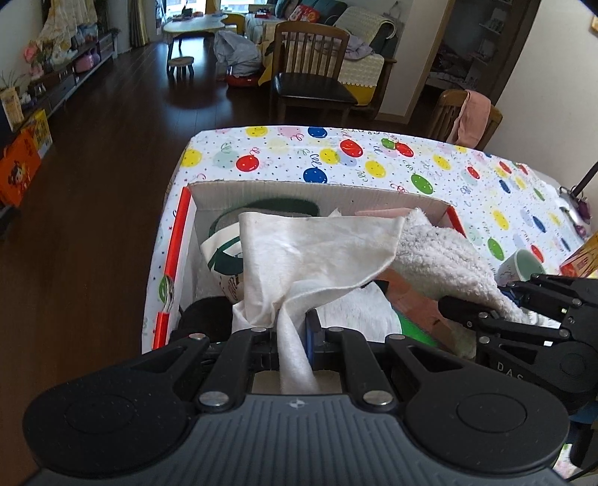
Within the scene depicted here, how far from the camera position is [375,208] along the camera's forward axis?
10.84 inches

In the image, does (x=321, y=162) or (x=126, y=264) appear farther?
(x=126, y=264)

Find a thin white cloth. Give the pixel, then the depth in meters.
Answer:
(314,254), 0.147 meters

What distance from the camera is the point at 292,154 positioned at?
44.5cm

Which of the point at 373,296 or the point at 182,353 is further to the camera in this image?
the point at 373,296

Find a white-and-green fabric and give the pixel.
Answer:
[221,258]

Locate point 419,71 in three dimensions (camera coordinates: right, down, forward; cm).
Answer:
(97.2, -140.0, 170.9)

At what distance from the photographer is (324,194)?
26.2 centimetres

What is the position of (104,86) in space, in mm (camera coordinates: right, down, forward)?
(-2000, -1708, 2036)

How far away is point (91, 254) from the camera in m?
1.028

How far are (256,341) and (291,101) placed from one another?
1.409 metres

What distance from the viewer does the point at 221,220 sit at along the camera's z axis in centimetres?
26.5

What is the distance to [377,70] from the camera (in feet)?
5.130

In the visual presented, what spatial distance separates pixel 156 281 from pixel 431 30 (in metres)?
2.305

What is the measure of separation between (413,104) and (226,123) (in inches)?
60.49

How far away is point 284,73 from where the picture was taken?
1417 mm

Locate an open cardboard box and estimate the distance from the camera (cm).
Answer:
(299,193), 25.7 cm

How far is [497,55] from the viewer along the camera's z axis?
5.352 feet

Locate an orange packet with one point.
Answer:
(583,254)

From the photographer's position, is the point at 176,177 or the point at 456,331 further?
the point at 176,177

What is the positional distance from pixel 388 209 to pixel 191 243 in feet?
0.639
